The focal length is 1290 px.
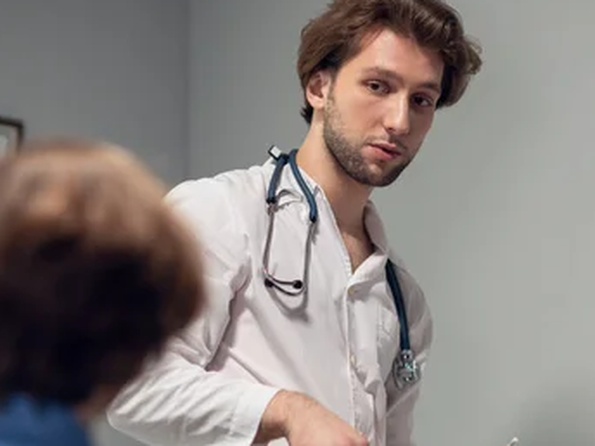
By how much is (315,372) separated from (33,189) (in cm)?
119

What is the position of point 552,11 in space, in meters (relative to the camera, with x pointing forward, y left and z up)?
(2.52, -0.50, 0.41)

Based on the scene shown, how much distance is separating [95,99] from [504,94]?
108 centimetres

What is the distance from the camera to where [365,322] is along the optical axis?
6.55 ft

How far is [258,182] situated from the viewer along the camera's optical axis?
79.5 inches

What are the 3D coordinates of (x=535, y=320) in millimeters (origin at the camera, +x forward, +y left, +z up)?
(2443, -453, -186)

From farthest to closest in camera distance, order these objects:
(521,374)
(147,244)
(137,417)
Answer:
1. (521,374)
2. (137,417)
3. (147,244)

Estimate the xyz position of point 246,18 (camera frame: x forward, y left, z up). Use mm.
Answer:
(3225, 127, 510)

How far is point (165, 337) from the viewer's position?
2.63 feet

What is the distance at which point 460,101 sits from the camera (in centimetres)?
267

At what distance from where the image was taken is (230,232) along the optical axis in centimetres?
190

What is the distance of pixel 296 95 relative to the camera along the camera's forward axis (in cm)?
304

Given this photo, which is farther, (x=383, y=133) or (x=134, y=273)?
(x=383, y=133)

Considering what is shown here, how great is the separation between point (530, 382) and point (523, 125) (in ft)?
1.66

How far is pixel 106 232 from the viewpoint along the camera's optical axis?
2.44 feet

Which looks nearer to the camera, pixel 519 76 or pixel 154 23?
pixel 519 76

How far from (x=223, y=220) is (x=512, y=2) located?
0.98 meters

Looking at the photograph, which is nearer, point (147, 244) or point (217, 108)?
point (147, 244)

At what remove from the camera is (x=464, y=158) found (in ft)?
8.66

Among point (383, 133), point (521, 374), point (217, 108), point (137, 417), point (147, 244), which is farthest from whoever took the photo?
point (217, 108)

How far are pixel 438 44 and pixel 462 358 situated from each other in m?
0.71

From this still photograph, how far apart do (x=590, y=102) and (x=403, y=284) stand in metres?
0.55

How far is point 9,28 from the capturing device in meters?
3.01
